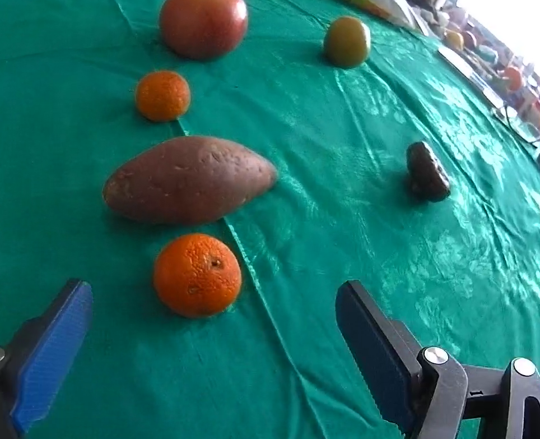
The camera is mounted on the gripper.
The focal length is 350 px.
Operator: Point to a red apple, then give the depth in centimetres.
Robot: (203, 18), 20.3 centimetres
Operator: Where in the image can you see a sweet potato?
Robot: (190, 181)
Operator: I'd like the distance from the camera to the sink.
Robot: not in this picture
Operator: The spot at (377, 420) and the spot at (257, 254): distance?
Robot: 10.0 centimetres
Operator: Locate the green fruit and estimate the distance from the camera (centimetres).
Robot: (347, 41), 29.1 centimetres
